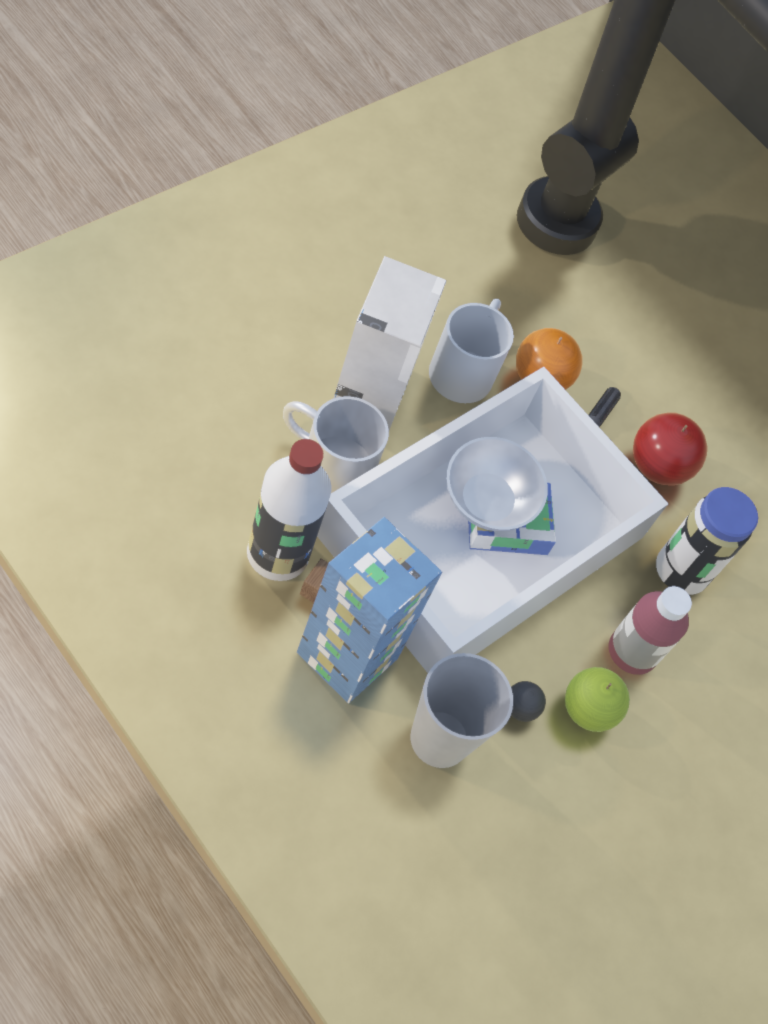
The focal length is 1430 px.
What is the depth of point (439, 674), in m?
1.32
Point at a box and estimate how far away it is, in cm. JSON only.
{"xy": [367, 608], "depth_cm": 122.9}
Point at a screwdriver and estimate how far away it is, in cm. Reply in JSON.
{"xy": [605, 405], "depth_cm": 159.8}
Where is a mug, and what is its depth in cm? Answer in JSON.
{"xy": [477, 339], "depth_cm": 159.4}
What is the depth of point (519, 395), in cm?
151.9
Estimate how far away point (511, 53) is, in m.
1.87
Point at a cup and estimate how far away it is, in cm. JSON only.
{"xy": [461, 708], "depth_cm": 137.6}
